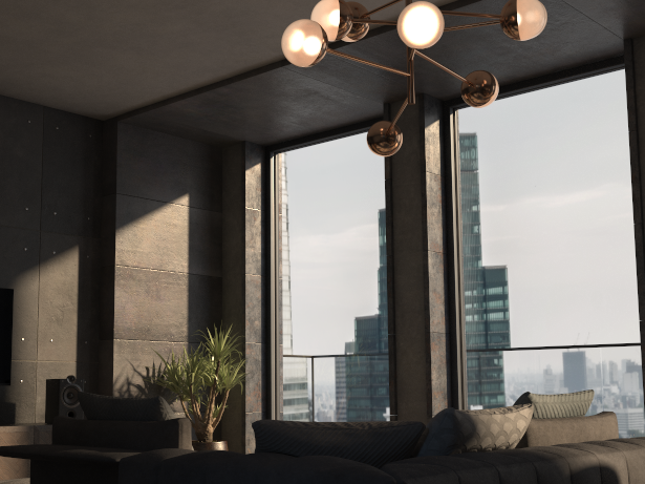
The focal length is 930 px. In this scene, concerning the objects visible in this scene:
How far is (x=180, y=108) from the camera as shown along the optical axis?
7.34 m

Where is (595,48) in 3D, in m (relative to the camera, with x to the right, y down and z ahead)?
(1.79, -1.27, 6.25)

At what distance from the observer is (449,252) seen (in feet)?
23.2

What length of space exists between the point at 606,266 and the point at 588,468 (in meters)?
3.53

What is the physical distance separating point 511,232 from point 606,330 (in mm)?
998

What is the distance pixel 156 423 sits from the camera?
126 inches

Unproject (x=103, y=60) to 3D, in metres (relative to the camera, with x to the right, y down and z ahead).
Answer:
(-1.52, -1.26, 6.37)

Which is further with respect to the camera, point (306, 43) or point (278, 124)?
point (278, 124)

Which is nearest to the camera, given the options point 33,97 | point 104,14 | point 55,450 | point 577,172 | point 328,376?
point 55,450

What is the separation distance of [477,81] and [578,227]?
2096mm

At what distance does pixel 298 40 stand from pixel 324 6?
47cm

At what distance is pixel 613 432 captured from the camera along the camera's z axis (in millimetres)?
3771

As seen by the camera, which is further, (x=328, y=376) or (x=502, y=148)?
(x=328, y=376)

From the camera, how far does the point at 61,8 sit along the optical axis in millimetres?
5510

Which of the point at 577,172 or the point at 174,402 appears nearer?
the point at 577,172

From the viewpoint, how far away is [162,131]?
7972 mm

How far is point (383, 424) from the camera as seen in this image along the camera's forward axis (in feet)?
9.20

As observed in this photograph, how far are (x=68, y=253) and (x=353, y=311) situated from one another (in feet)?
7.77

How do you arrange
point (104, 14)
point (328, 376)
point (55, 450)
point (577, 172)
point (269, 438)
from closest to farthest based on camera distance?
point (269, 438) → point (55, 450) → point (104, 14) → point (577, 172) → point (328, 376)

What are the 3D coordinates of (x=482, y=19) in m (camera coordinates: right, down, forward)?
(0.97, -1.34, 5.71)

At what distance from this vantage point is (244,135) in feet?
26.7

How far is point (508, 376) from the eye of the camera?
21.9 feet

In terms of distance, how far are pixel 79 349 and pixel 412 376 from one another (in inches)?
105
